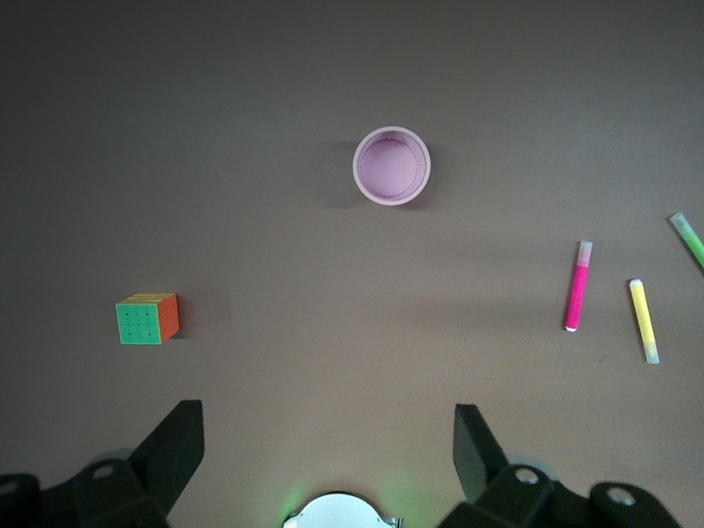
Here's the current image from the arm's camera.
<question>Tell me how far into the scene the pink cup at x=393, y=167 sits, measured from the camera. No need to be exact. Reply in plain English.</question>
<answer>Its depth is about 578 millimetres.</answer>
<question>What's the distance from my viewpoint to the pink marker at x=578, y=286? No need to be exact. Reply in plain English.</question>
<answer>604 millimetres.</answer>
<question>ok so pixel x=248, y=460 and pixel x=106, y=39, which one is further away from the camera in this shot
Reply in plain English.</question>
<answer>The farther one is pixel x=248, y=460.</answer>
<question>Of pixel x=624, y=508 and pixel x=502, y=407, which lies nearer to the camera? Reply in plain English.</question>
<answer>Pixel x=624, y=508 is in front.</answer>
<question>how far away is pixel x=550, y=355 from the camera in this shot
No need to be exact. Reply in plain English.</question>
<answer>632 millimetres, roughly.</answer>
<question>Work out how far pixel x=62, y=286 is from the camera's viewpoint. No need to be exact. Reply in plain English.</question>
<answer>638 millimetres from the camera.</answer>
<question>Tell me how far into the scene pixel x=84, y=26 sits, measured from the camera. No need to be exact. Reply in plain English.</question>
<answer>That's 564 millimetres.</answer>
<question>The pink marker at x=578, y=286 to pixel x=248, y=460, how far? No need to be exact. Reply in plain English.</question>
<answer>approx 573 millimetres</answer>
